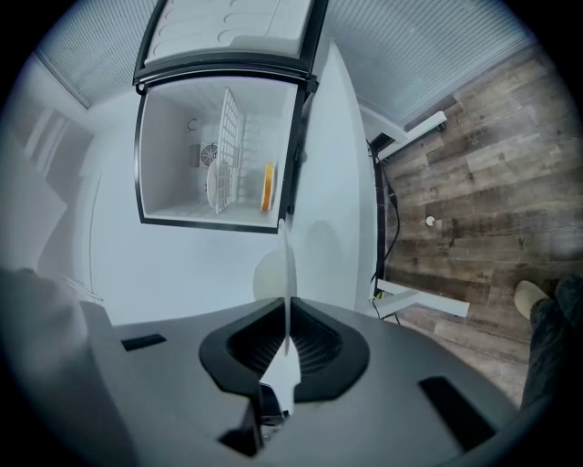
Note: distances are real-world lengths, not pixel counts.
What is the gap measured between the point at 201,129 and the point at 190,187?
23.2 cm

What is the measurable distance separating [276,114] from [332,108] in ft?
1.080

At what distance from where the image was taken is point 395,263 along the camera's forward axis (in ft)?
2.567

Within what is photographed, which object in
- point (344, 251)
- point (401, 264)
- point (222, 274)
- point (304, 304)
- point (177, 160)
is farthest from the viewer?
point (401, 264)

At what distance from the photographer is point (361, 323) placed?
65 mm

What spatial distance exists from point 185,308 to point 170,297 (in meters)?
0.104

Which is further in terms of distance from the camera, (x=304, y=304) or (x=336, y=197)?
(x=336, y=197)

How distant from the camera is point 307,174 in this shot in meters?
0.300

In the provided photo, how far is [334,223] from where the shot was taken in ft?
0.577

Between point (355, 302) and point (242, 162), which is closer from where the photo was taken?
point (355, 302)

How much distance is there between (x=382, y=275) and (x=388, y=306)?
44.8 cm

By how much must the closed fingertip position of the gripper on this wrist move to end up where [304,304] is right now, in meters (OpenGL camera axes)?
(0.017, 0.000, 0.012)

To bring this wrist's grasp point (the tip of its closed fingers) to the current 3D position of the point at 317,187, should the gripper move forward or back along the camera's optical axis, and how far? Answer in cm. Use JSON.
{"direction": "forward", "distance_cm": 13.5}

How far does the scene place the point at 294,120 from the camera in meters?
0.283

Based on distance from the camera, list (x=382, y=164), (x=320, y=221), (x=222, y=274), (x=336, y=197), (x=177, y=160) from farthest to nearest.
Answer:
(x=382, y=164) → (x=222, y=274) → (x=177, y=160) → (x=320, y=221) → (x=336, y=197)

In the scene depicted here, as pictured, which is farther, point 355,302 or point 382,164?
point 382,164

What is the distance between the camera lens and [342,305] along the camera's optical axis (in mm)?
143

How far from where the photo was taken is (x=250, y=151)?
472 millimetres

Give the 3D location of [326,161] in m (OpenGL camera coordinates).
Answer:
(0.058, 0.114, -0.208)

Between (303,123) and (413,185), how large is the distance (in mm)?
801

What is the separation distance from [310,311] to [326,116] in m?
0.295

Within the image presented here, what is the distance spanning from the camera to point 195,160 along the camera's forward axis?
1.449ft

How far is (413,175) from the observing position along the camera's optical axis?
66.4 centimetres

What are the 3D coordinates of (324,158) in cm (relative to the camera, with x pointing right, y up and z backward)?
(5.7, 12.5, -21.5)

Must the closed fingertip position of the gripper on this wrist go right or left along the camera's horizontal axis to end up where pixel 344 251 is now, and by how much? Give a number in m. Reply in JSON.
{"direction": "right", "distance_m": 0.068}

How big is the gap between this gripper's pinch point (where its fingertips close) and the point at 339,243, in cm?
9.5

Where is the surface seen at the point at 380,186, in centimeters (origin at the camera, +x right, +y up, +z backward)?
(66.9, 34.1, -90.4)
